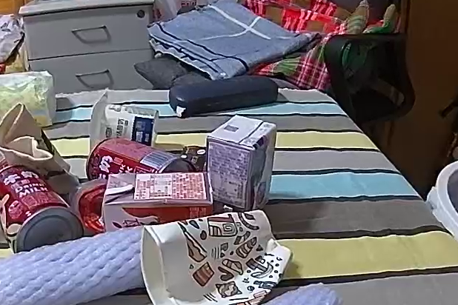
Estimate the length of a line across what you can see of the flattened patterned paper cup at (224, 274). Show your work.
Actual span ≈ 8.8 cm
Endpoints: (145, 288), (287, 263)
Apparent span = sqrt((287 - 145)^2 + (288 - 263)^2) = 144 px
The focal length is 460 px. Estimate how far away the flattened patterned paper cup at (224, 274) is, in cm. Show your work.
Depth = focal length * actual span / apparent span = 460 * 8.8 / 144 = 28.1 cm
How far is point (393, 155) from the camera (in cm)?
115.9
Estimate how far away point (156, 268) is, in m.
0.267
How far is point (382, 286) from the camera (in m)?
0.281
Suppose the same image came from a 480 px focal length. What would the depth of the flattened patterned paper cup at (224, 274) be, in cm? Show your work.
Depth = focal length * actual span / apparent span = 480 * 8.8 / 144 = 29.3 cm
